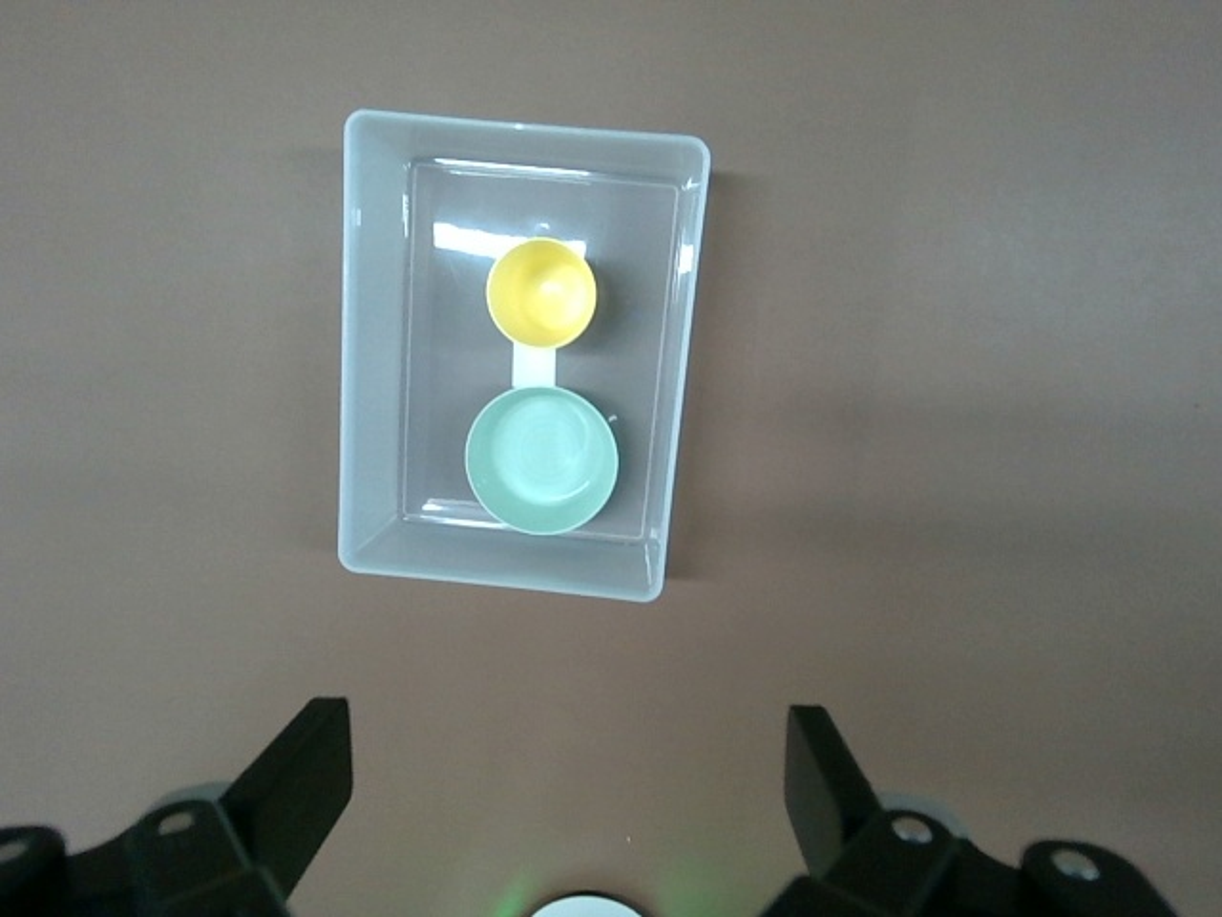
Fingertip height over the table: 46.5 cm.
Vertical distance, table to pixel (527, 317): 5.1 cm.
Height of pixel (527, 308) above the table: 4.9 cm.
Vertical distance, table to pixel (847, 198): 0.0 cm.
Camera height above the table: 61.3 cm.
